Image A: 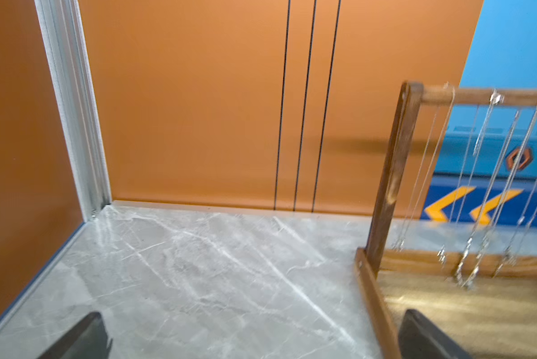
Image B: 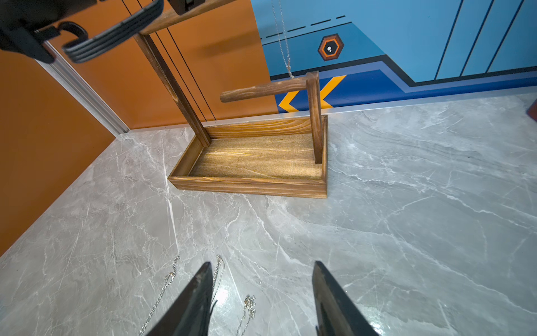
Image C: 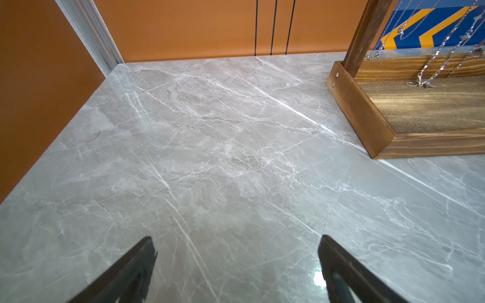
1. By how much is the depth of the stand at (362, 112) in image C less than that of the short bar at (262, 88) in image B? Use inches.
2.1 inches
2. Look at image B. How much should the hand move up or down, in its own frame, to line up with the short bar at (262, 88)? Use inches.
up by 2.3 inches
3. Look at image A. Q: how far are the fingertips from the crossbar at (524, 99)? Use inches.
14.4 inches
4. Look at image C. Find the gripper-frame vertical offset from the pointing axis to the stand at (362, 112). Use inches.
up by 1.2 inches
